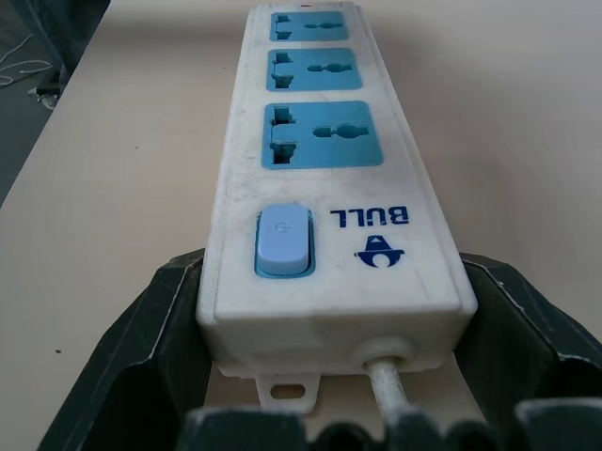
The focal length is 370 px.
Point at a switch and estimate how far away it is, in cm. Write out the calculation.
Pixel: (283, 241)
Endpoints: (256, 240), (311, 240)
Size in pixels = 311 - 256 = 55 px
Actual size ≈ 1.1 cm
Depth = focal length * actual size / size in pixels = 370 * 1.1 / 55 = 7.4 cm
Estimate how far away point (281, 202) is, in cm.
8.7
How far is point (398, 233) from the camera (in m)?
0.079
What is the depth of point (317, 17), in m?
0.159
